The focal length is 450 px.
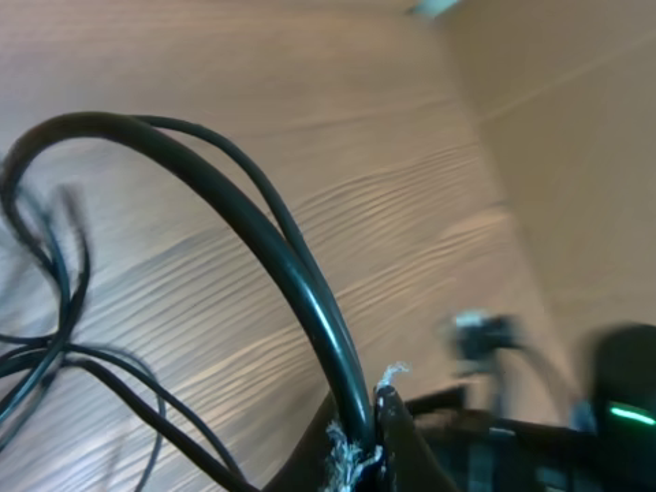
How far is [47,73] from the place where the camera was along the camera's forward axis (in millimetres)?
395

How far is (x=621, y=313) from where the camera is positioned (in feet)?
2.47

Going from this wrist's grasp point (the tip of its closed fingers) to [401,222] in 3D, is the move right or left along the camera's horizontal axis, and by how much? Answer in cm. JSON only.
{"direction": "right", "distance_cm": 9.7}

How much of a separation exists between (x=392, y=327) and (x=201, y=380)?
0.835 ft

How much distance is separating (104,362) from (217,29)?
37.2cm

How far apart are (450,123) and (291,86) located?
0.34 meters

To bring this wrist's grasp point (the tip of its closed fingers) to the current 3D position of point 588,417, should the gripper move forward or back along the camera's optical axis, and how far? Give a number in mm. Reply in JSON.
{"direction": "forward", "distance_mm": 130}

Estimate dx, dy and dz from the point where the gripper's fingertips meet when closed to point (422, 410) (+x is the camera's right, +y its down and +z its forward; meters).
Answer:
(0.068, 0.097, 0.252)

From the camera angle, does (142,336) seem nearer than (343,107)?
Yes

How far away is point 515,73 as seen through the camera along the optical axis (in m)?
0.75

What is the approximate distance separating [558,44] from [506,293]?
42.4 centimetres

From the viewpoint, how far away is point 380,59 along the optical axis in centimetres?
69.1

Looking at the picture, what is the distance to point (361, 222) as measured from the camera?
58.0 cm

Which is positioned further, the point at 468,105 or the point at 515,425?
the point at 468,105

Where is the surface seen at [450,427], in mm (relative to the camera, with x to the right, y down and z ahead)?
(72, 107, 256)

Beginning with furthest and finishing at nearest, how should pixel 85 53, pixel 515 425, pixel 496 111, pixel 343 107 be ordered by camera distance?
pixel 496 111, pixel 343 107, pixel 85 53, pixel 515 425

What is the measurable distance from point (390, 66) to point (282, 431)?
556mm

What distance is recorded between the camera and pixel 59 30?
0.41 metres

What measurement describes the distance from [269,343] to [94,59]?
31.1 cm

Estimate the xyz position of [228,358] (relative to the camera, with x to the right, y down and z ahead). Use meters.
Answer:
(-0.093, 0.107, 0.430)

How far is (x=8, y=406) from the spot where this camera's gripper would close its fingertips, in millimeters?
336

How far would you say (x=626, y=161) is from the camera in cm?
67.2

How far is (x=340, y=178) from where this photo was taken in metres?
0.58

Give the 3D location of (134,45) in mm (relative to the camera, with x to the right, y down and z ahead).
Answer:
(-186, -195, 448)

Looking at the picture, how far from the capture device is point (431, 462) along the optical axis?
6.0 centimetres

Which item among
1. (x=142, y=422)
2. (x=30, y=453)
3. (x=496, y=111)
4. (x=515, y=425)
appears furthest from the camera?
(x=496, y=111)

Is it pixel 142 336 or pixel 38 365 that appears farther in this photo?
pixel 142 336
